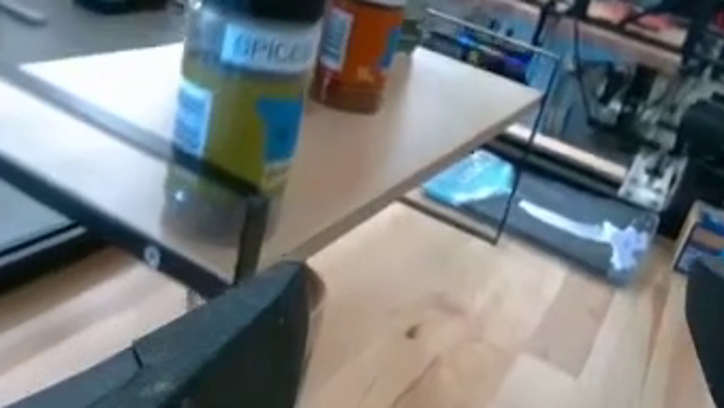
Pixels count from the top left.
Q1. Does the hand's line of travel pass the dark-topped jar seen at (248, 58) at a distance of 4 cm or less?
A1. nope

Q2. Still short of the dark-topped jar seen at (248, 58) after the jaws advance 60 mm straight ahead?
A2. yep

